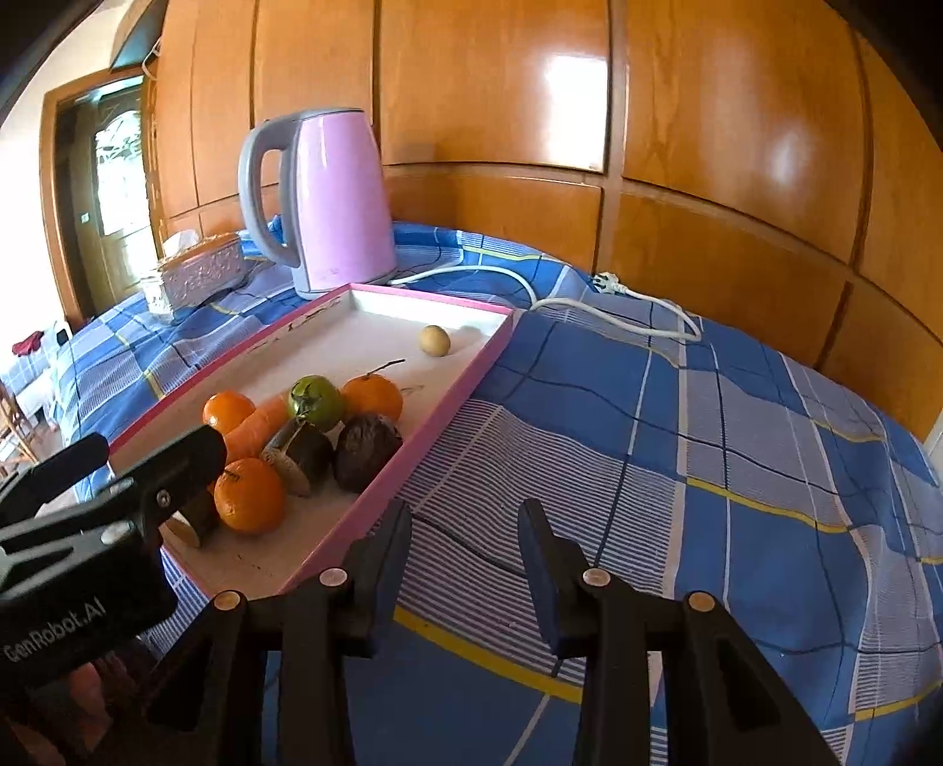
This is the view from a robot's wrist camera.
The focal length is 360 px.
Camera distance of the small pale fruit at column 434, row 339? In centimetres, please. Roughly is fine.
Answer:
It's about 29 cm away.
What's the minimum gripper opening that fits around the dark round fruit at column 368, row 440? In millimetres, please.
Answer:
Close to 42 mm.
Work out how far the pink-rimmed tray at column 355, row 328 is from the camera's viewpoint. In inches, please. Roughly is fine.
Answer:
That's 13 in.
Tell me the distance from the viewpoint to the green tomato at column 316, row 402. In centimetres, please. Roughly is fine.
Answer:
That's 18 cm.
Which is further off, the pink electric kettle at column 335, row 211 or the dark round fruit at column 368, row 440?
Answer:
Looks like the pink electric kettle.
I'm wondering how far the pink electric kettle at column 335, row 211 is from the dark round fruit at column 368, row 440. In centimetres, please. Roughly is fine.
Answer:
Roughly 31 cm.
